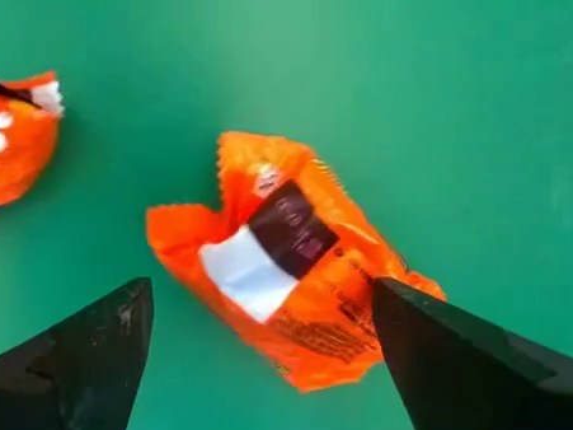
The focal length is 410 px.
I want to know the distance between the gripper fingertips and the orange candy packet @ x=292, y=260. 1.4 centimetres
